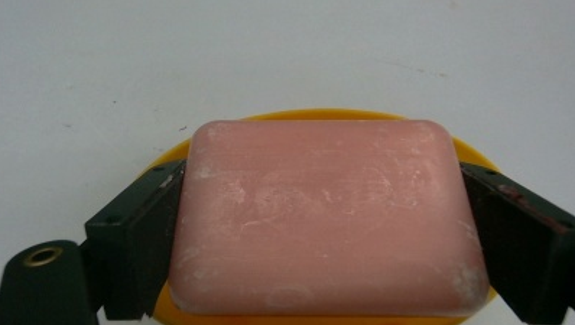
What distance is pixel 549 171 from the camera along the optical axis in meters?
0.17

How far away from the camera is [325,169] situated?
78 millimetres

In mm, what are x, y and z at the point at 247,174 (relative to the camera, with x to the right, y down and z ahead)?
(-10, 3, 78)

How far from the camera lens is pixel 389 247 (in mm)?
70

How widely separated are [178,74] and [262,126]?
126 mm

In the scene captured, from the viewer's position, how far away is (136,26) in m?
0.20

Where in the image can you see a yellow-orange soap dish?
(321, 116)

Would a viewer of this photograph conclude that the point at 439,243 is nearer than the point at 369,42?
Yes

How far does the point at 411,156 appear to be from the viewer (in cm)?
8.0

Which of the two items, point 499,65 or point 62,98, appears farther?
point 499,65

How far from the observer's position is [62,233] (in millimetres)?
144

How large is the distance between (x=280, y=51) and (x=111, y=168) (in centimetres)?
11.9

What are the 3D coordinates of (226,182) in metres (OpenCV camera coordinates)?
(-0.015, 0.005, 0.077)

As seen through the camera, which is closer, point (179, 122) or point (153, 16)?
point (179, 122)

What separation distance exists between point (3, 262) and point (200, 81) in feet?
0.41

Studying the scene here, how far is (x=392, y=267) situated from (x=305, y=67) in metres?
0.15

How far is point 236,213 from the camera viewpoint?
7.4 cm

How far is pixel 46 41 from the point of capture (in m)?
0.19
